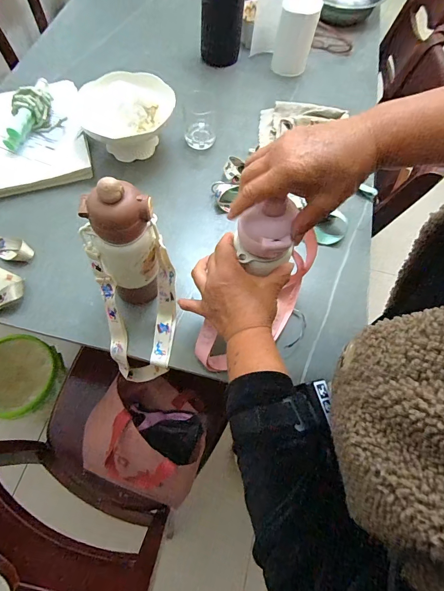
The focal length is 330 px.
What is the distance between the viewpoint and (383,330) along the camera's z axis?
0.22m

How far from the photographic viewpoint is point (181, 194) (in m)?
0.67

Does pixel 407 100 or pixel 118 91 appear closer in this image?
pixel 407 100

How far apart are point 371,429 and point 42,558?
0.50 m

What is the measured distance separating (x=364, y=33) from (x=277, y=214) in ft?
2.85

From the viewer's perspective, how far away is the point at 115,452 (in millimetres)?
588

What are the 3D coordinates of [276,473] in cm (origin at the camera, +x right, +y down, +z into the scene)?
(4.6, 15.6, 28.9)

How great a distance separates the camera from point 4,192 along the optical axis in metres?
0.61

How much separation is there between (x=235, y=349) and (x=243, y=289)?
7.0 centimetres

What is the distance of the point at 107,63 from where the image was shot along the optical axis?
32.70 inches

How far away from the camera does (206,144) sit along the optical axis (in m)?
0.71

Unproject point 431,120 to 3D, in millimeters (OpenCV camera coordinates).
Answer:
(175, -147, 298)

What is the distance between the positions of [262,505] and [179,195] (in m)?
0.55

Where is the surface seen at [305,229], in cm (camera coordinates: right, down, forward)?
(8.8, -7.1, 36.8)

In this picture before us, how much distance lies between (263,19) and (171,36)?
9.65 inches

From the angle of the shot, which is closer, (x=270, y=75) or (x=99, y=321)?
(x=99, y=321)

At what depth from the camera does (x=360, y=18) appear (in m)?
0.92

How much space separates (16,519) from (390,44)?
1.64 metres

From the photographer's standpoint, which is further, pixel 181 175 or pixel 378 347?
pixel 181 175

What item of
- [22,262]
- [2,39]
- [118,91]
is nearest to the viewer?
[22,262]

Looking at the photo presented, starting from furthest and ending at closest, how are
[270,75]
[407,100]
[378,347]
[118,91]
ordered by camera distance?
[270,75]
[118,91]
[407,100]
[378,347]

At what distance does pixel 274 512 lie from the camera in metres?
0.27

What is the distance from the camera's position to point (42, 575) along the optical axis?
0.40 meters
